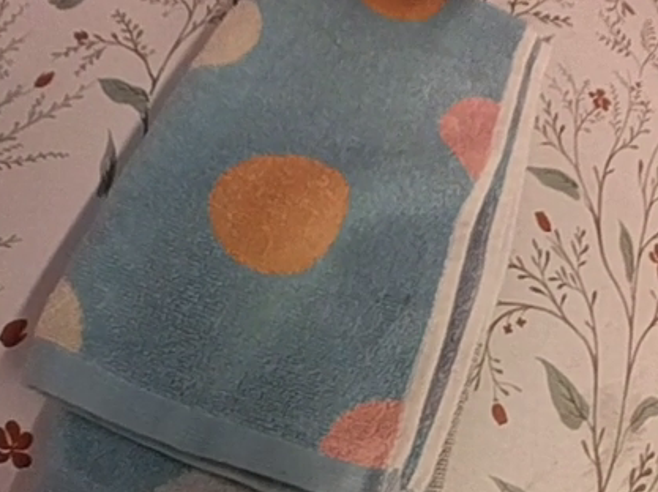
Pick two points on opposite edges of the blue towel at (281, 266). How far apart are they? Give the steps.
Actual size ≈ 13.3 cm
Edge pixels: (102, 212), (483, 327)
Size in the image = sqrt((483 - 102)^2 + (327 - 212)^2) = 398 px
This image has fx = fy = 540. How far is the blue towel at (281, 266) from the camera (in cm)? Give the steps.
Distance = focal length * actual size / size in the image = 540 * 13.3 / 398 = 18.0 cm
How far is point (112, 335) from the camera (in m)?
0.152
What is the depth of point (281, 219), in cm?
16.8
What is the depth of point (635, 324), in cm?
20.3
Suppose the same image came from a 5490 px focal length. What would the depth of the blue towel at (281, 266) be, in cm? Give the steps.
Distance = focal length * actual size / size in the image = 5490 * 13.3 / 398 = 183.5 cm
